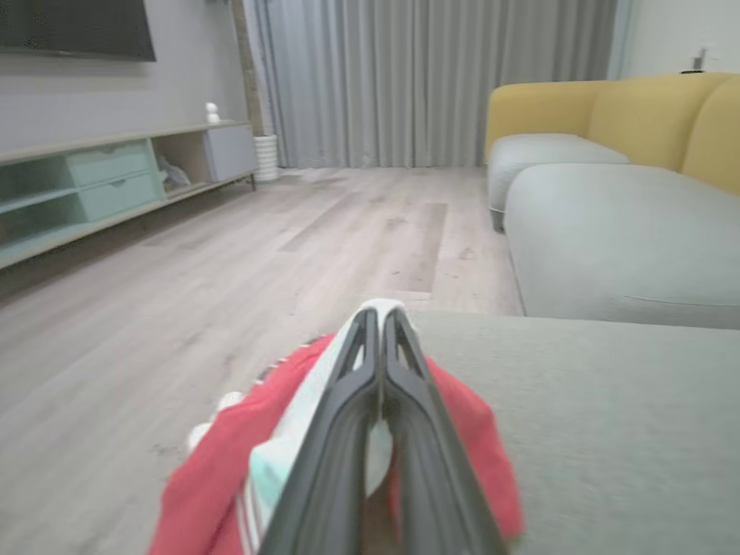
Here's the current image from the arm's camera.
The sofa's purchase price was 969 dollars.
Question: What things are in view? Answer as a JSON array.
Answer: ["gripper", "red and white cloth", "sofa", "curtains", "low cabinet", "wall-mounted screen", "wood-look floor", "white ribbed pot"]

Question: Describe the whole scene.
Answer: A gripper is holding or touching a red, white and pale green cloth beside a grey surface in a living room. A yellow and grey sofa stands on the right, and a low cabinet sits below a dark screen on the left. Grey curtains hang at the far end of the pale wood-look floor.

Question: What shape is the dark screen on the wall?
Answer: The visible part suggests a flat rectangle.

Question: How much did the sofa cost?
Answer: The sofa cost 969 dollars.

Question: Compare the depth of the low TV cabinet at pixel [64, 193] and the spot at [360, 139]; which is closer to the camera?
Answer: The low TV cabinet at pixel [64, 193] is nearer.

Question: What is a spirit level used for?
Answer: A spirit level is used to check whether a surface is perfectly horizontal or vertical.

